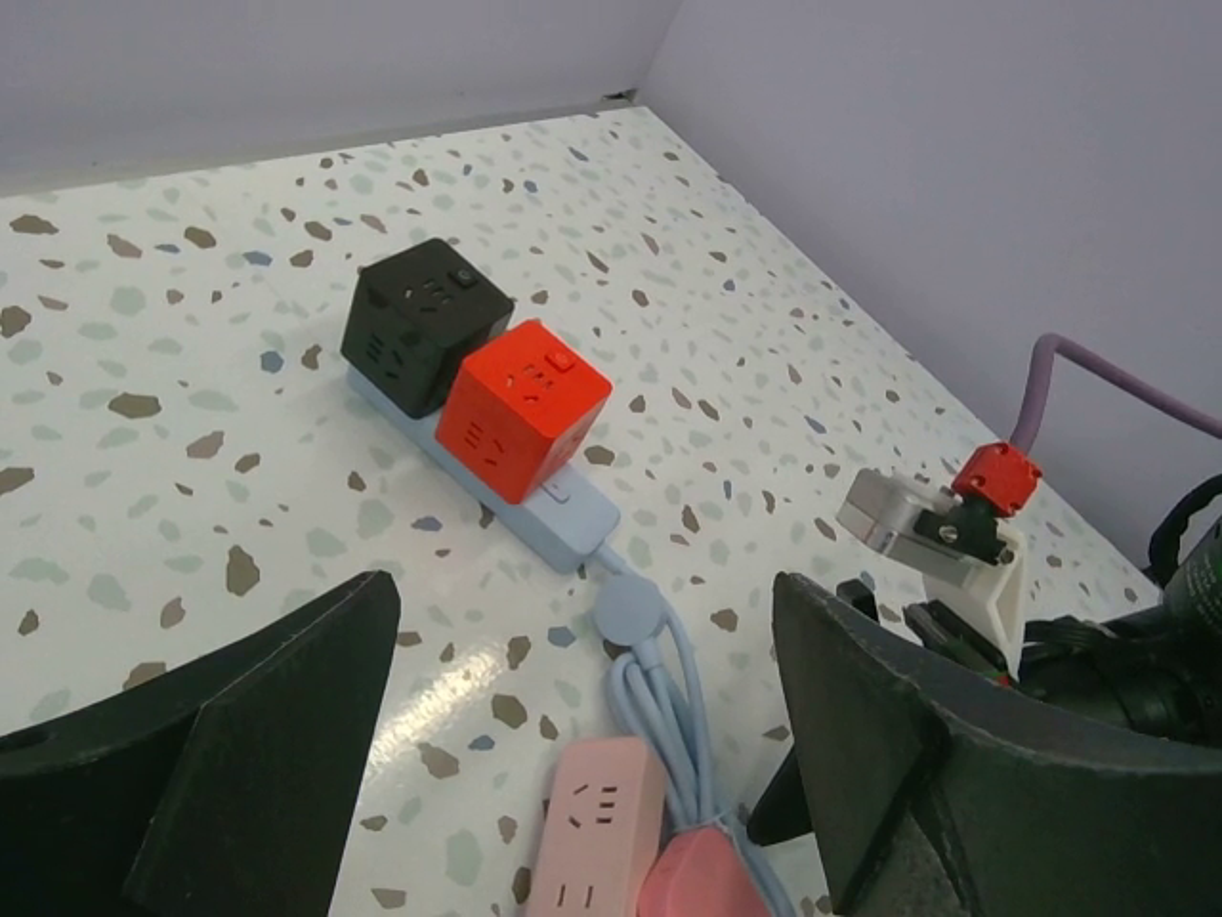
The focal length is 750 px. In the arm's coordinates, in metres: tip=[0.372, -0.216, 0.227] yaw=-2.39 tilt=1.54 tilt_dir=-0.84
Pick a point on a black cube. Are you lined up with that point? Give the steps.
Black cube: at (424, 325)
Spot straight below the gripper: (389, 837)
Error right in the image ≈ -0.037 m (measured in the arm's xy plane; from this camera angle, the point appears right of the landing spot)
Error up in the image ≈ 0.203 m
Image right, in the arm's axes = (cos(yaw), sin(yaw)) = (cos(-2.39), sin(-2.39)) = (-0.731, -0.683)
Image up, in the arm's axes = (-sin(yaw), cos(yaw)) = (0.683, -0.731)
Move = error right × image right + error up × image up = -0.037 × (-0.731, -0.683) + 0.203 × (0.683, -0.731) = (0.166, -0.123) m
Target = tip + move = (0.372, -0.216) + (0.166, -0.123) = (0.538, -0.339) m
Length of the move = √(0.166² + (-0.123)²) = 0.207 m
Lined up (within 0.02 m)? 0.207 ≥ 0.02, so no
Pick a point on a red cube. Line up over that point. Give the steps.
Red cube: at (524, 398)
Spot straight below the gripper: (389, 837)
Error right in the image ≈ 0.016 m
Error up in the image ≈ 0.177 m
Image right, in the arm's axes = (cos(yaw), sin(yaw)) = (cos(-2.39), sin(-2.39)) = (-0.731, -0.683)
Image up, in the arm's axes = (-sin(yaw), cos(yaw)) = (0.683, -0.731)
Move = error right × image right + error up × image up = 0.016 × (-0.731, -0.683) + 0.177 × (0.683, -0.731) = (0.109, -0.140) m
Target = tip + move = (0.372, -0.216) + (0.109, -0.140) = (0.481, -0.356) m
Length of the move = √(0.109² + (-0.140)²) = 0.177 m
Lined up before the move (within 0.02 m)? 0.177 ≥ 0.02, so no
